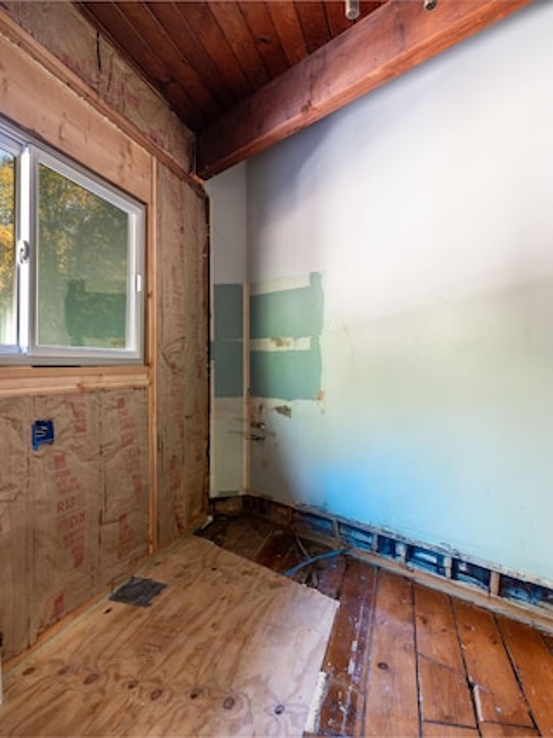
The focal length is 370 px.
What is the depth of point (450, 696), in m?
1.36
